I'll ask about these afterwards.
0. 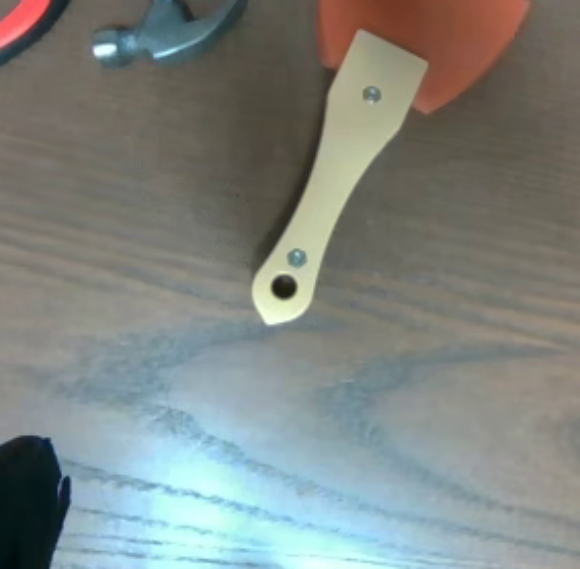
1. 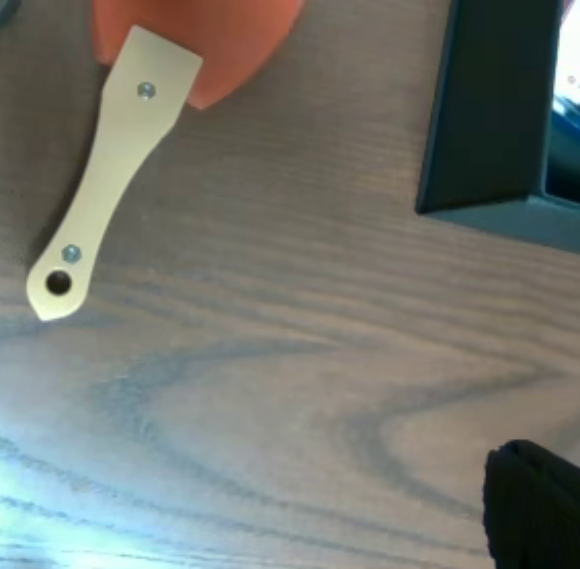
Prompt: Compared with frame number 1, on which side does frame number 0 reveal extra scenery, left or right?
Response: left

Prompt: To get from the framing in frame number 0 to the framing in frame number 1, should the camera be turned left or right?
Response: right

